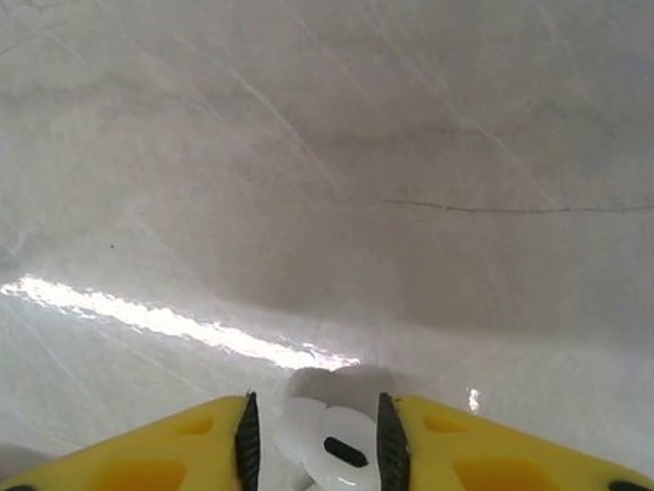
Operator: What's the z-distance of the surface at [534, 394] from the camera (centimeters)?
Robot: 11.4 centimeters
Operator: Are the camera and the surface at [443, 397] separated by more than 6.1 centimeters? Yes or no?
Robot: Yes
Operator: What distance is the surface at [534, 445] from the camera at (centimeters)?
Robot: 7.3 centimeters
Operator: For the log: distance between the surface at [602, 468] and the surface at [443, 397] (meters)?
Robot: 0.049 meters
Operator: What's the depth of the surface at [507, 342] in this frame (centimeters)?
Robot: 11.0 centimeters
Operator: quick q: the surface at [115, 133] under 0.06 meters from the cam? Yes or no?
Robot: No
